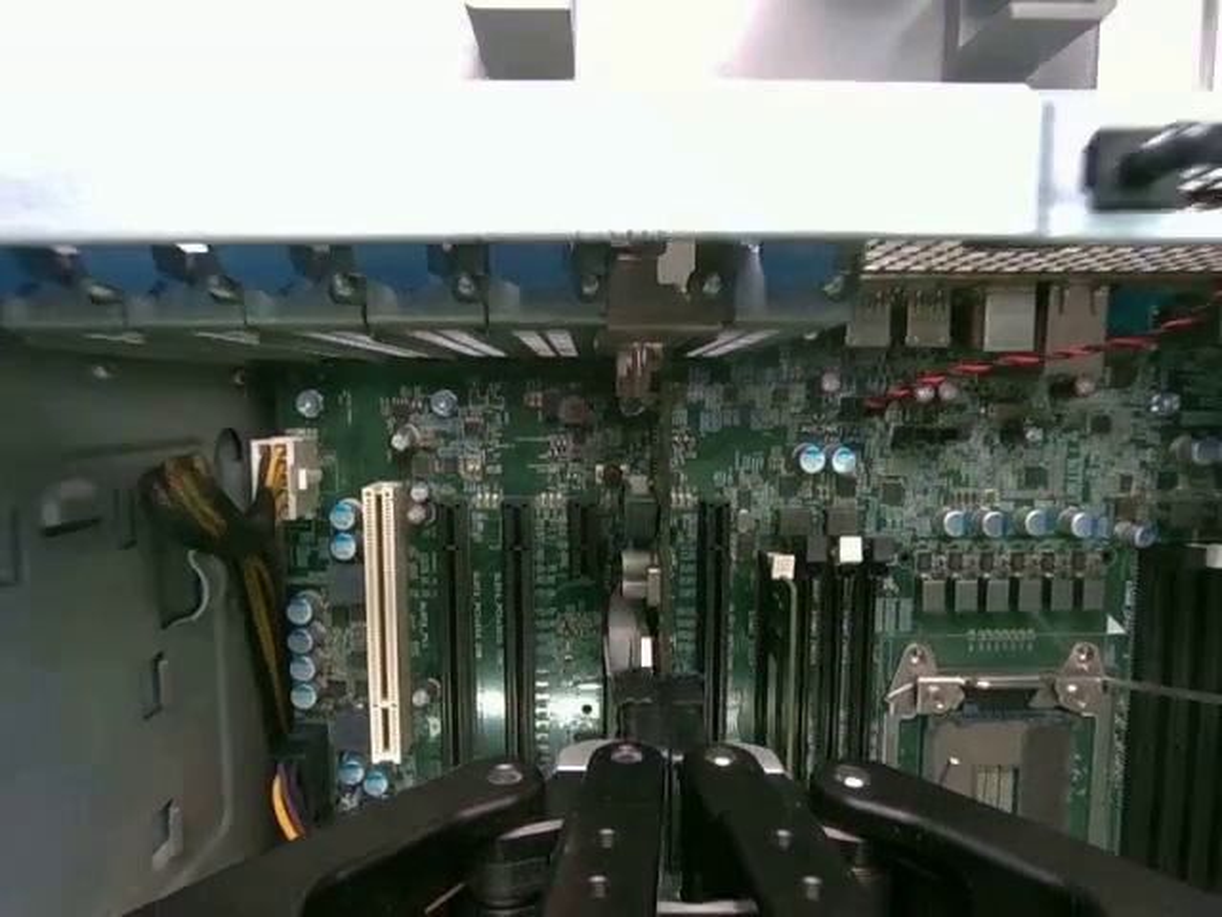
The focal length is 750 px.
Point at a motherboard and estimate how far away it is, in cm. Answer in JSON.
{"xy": [871, 535], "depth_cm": 23.9}
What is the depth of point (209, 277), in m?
0.122
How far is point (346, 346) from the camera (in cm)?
17.6
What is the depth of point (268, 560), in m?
0.223
